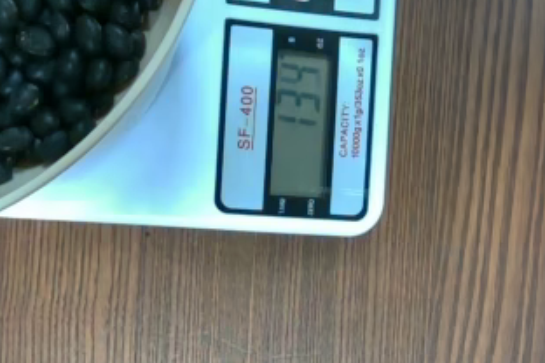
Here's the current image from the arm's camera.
### What's the physical length of the display?
Best guess, 51 millimeters.

### How wide is the display, so I know how far to open the claw?
Around 18 millimeters, I'd say.

### Checking: how far is the scale from my camera right now?
Somewhere near 200 millimeters.

